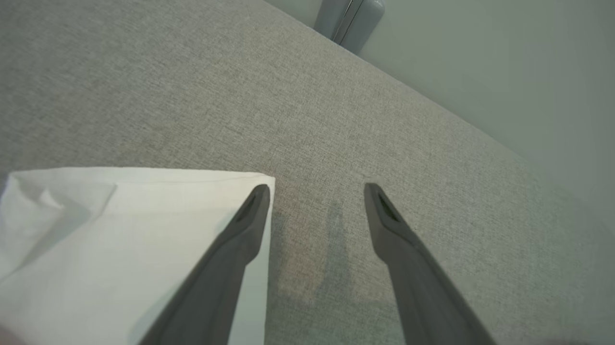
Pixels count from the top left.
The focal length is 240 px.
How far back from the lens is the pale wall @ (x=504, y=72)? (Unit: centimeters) Looks like 40.4 cm.
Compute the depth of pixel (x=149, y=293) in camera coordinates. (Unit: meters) 0.111 m or so.
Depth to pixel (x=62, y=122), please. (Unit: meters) Maybe 0.119 m.
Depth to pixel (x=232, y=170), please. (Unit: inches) I'd estimate 5.4 in.
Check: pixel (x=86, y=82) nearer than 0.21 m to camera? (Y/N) Y.
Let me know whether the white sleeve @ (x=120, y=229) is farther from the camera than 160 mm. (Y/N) N.
